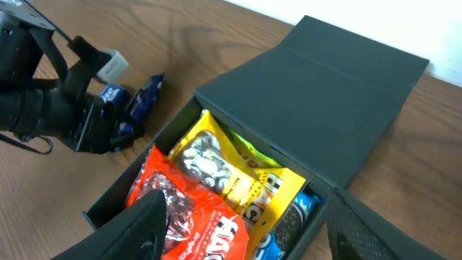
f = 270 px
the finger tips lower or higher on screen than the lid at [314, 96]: Lower
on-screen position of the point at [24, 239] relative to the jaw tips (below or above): Below
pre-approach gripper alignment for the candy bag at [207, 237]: Left by 1.3 inches; down by 5.6 inches
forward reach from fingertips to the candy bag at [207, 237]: 4.3 inches
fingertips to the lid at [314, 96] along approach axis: 9.8 inches
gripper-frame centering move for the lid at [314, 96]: Right by 3.5 inches; down by 2.2 inches
